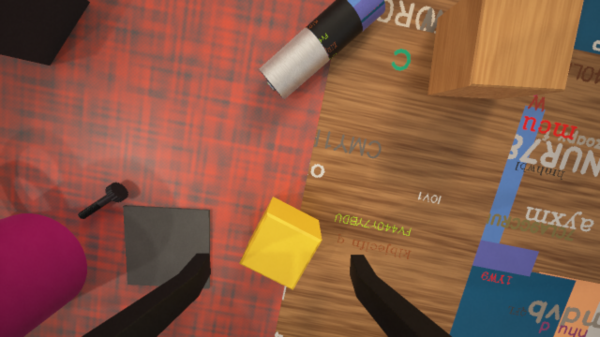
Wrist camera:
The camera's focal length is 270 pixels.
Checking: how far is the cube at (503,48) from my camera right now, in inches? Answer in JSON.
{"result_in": 4.6}

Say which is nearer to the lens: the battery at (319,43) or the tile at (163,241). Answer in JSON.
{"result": "battery"}

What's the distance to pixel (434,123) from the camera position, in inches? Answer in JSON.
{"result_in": 6.5}

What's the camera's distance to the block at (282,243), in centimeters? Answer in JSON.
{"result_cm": 14.3}

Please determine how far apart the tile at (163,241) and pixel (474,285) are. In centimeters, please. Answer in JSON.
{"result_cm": 20.6}

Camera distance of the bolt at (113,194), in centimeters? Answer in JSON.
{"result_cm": 16.0}

